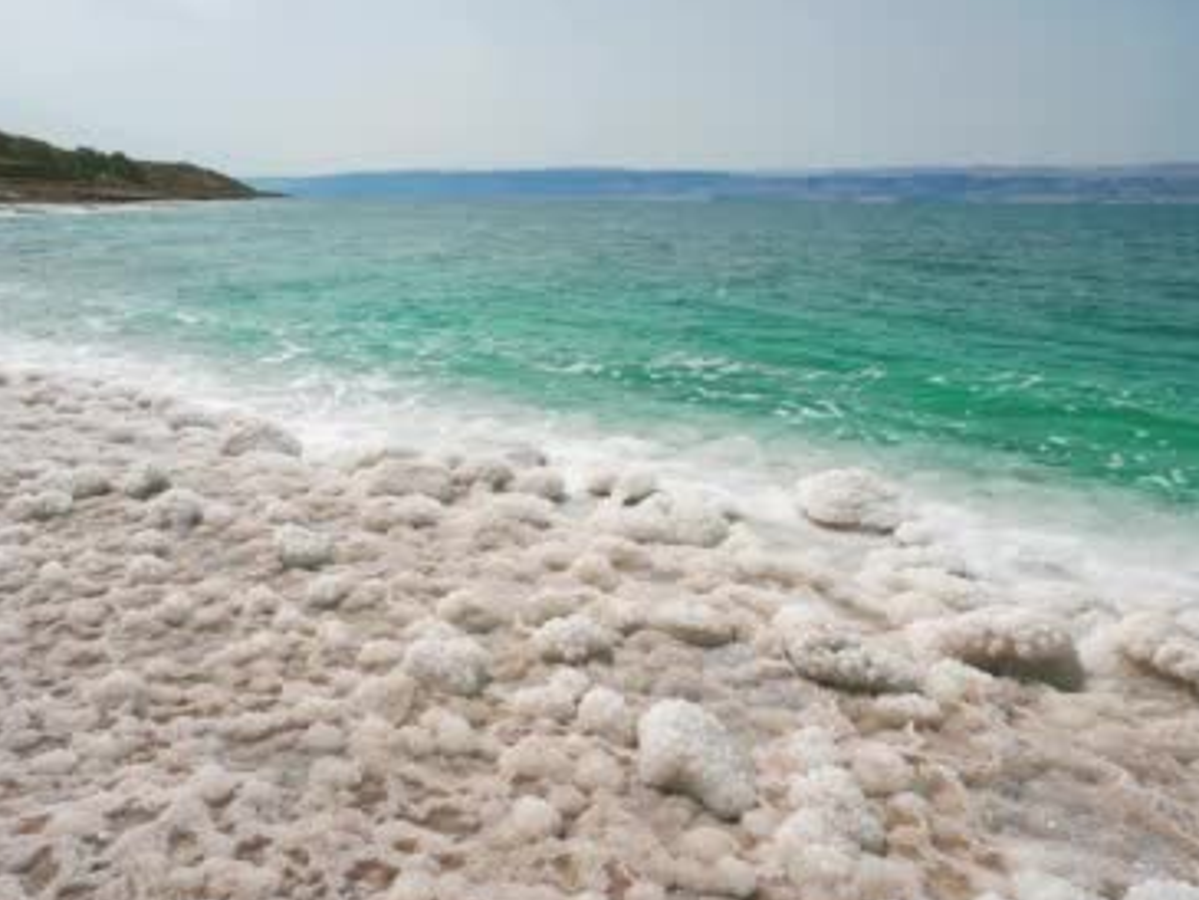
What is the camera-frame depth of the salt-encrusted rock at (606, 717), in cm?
352.7
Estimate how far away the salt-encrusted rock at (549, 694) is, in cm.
367.8
